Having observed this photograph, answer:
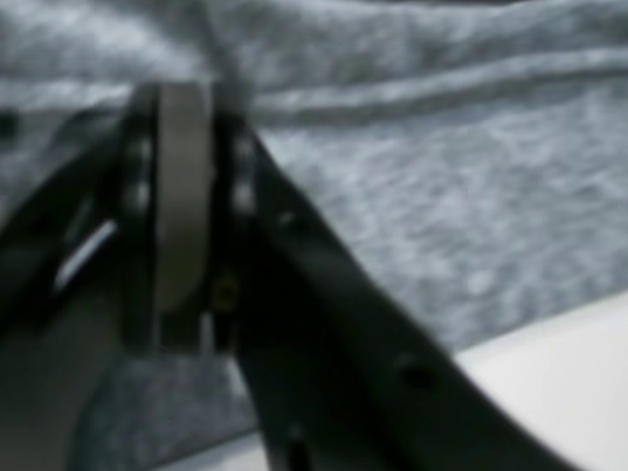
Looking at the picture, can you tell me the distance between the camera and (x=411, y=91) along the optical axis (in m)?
0.15

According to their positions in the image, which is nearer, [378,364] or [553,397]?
[378,364]

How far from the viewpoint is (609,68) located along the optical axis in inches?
6.67

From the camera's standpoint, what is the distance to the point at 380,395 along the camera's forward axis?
0.06m

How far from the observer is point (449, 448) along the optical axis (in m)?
0.06

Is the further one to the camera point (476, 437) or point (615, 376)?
point (615, 376)

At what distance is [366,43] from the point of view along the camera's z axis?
0.474ft

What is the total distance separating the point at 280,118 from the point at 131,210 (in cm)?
5.9

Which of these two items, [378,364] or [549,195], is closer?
[378,364]

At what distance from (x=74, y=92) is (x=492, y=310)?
99mm

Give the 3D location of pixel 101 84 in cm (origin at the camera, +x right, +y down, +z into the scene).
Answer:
(-4.4, -3.1, 12.4)

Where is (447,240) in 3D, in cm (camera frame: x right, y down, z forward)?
(2.8, 0.0, 14.9)

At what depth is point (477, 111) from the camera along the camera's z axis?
15.9 cm

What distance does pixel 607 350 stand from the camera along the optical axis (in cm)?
14.8

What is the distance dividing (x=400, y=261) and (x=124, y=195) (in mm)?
72

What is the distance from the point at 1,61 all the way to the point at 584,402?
5.35 inches

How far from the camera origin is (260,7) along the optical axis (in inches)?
5.33

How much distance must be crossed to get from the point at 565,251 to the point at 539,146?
0.03m

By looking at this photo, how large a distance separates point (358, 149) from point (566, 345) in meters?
0.06

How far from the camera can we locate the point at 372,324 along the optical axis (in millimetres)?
74

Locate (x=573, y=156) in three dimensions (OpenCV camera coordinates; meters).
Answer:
(0.059, -0.019, 0.163)
